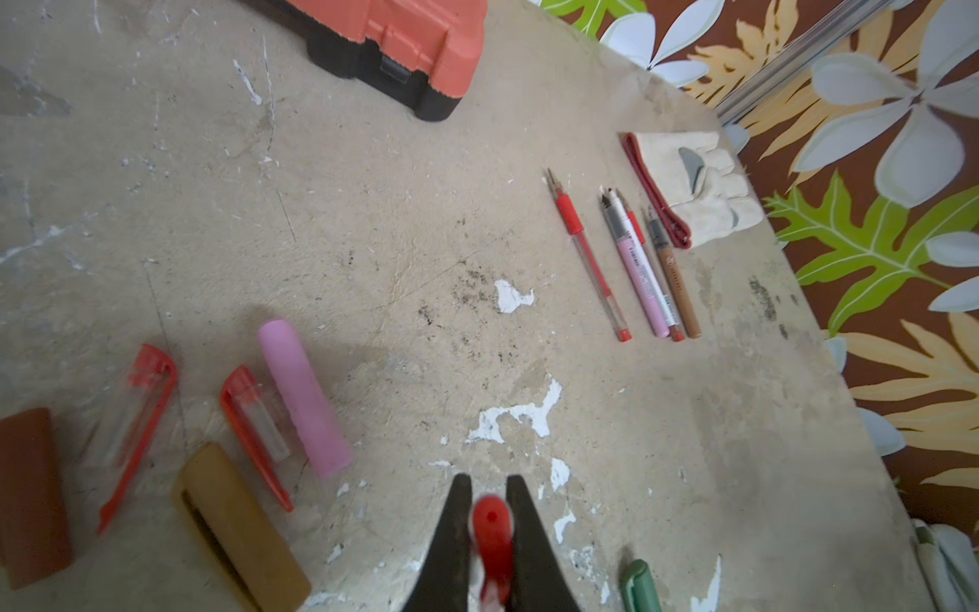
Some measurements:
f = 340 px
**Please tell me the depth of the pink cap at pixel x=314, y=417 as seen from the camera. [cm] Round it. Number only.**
12

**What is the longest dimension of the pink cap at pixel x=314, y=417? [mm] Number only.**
58

